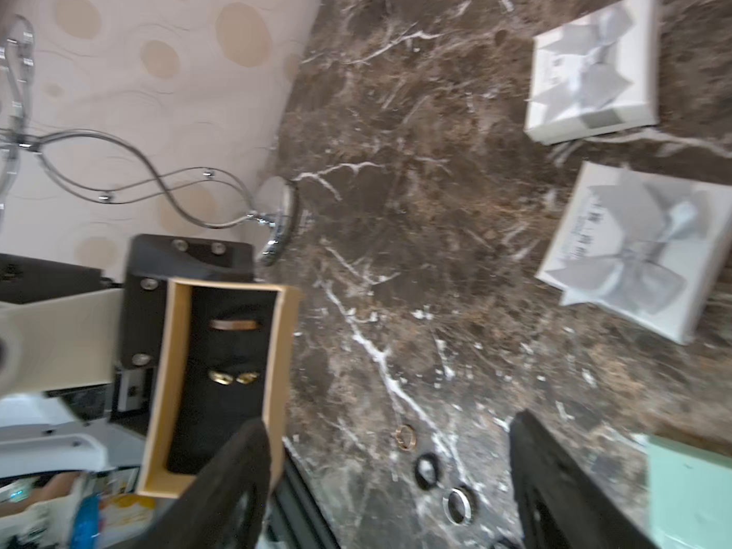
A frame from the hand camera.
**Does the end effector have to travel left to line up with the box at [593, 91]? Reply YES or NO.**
NO.

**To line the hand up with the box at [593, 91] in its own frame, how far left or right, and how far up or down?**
Right by 0.126 m, then up by 0.065 m.

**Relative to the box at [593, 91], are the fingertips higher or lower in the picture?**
Lower.

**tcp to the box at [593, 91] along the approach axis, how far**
Approx. 0.172 m.

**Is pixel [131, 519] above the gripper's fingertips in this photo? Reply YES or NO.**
NO.

